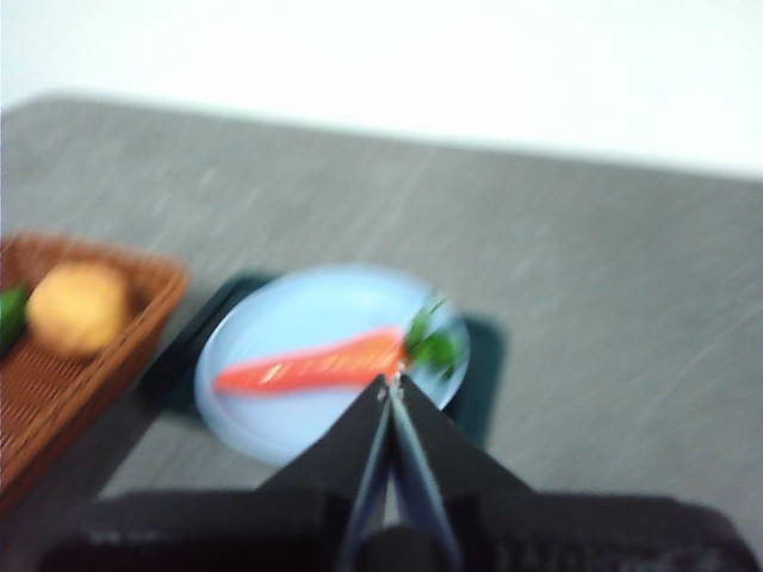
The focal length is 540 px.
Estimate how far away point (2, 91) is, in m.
0.931
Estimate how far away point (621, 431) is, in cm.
38.9
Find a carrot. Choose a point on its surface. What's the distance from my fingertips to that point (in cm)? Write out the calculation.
Where the fingertips would meet: at (395, 413), depth ~ 12.3 cm
Carrot: at (351, 362), depth ~ 39.2 cm
Ahead = object depth - fingertip depth = 39.2 - 12.3 = 26.9 cm
Right of the fingertips ~ -3.0 cm
Down from the fingertips ~ 2.8 cm
Distance = sqrt(ahead**2 + right**2 + down**2) = sqrt(26.9**2 + (-3.0)**2 + 2.8**2) = 27.2 cm
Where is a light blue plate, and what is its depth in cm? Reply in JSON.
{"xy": [324, 304], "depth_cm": 47.4}
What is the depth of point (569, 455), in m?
0.374
